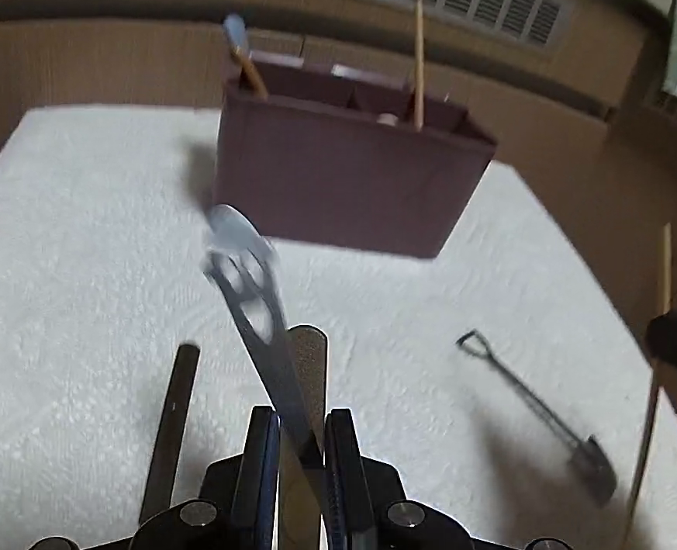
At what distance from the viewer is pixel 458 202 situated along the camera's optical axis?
33.3 cm

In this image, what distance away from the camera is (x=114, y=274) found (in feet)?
0.89

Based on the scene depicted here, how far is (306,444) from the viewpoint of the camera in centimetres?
11.6

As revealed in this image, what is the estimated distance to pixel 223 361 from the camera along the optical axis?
25.0 cm

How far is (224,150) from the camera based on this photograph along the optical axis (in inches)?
11.30

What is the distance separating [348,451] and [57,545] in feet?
0.21

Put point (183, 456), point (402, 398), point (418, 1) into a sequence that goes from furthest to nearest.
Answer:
point (418, 1), point (402, 398), point (183, 456)

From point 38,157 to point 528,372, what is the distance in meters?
0.42

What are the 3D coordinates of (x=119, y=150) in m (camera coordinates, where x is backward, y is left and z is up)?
(-0.365, 0.184, 0.107)

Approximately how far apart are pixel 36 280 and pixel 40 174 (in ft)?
0.39

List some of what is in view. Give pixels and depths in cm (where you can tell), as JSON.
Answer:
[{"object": "caddy", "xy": [351, 174], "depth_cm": 30.4}, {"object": "metal utensil", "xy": [250, 298]}]

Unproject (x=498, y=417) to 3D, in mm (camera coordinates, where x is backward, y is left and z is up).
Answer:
(-273, -100, -86)

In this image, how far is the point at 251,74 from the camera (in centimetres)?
29.9

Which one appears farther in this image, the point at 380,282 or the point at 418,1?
the point at 418,1

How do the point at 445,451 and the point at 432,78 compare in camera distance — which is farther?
the point at 432,78

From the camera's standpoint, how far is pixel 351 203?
0.32m

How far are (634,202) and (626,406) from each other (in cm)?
52.1

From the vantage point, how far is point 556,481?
0.814 ft
